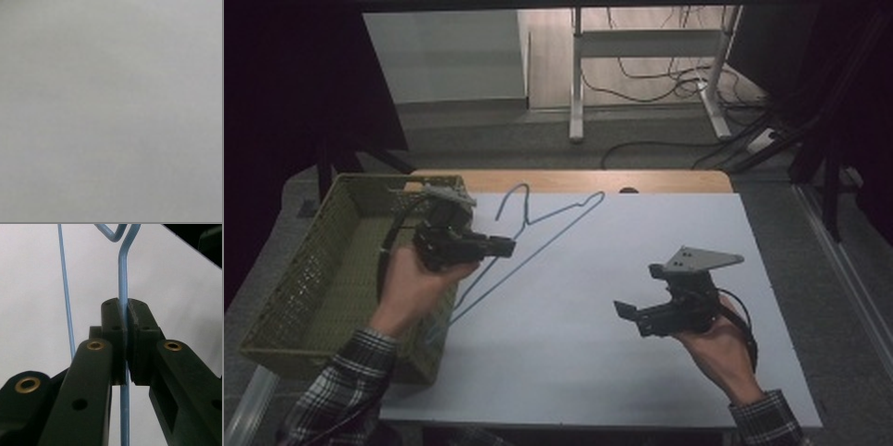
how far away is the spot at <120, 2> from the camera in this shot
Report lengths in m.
~0.439 m
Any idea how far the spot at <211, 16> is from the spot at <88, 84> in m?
~0.148 m
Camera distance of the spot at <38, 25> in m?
~0.410 m
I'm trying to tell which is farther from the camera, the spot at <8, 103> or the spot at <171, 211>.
the spot at <8, 103>
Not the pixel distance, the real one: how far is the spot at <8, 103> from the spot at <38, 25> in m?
~0.109 m
